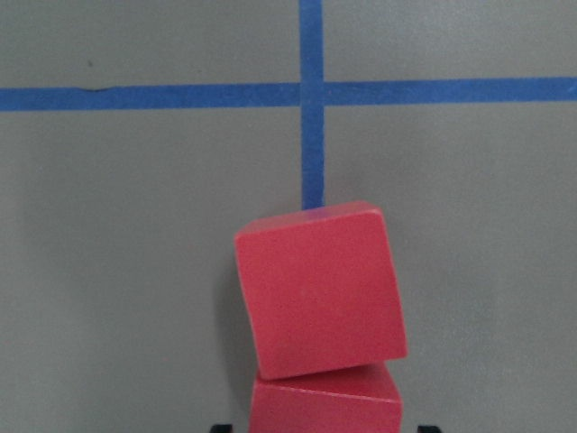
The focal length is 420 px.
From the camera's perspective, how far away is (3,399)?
199mm

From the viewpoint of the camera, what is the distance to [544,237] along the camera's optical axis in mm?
182

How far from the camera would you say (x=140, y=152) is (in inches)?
7.30

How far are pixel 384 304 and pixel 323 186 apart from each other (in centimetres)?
6.5

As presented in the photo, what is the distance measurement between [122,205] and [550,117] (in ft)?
0.626

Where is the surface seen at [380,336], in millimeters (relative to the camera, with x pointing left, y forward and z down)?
(-30, 137, 40)

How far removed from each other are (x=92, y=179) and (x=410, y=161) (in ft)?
0.465

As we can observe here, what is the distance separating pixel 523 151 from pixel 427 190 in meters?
0.044

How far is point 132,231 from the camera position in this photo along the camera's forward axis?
189 millimetres

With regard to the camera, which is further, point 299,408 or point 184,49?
point 184,49

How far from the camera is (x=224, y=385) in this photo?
0.634ft

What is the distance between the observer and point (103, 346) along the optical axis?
194 millimetres

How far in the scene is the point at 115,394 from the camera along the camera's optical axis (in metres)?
0.196

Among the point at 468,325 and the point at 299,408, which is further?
the point at 468,325

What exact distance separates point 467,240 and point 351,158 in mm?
63

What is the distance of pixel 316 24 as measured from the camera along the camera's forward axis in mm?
177

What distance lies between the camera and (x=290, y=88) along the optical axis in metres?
0.180

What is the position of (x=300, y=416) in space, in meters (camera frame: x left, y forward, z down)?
(-0.004, 0.137, 0.066)

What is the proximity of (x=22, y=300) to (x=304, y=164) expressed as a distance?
146mm

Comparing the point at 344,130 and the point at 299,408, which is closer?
the point at 299,408

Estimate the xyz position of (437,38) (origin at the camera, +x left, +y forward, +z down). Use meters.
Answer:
(-0.063, 0.176, -0.075)
